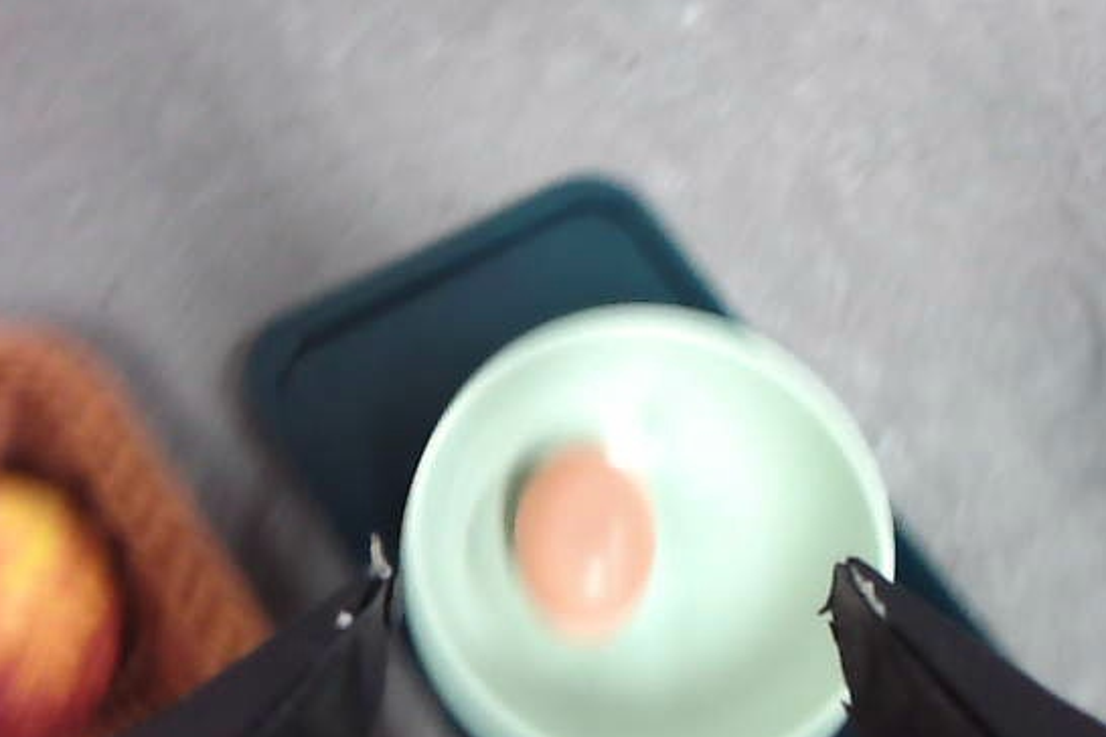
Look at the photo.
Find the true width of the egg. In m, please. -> Roughly 0.054 m.
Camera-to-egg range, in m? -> About 0.312 m from the camera.
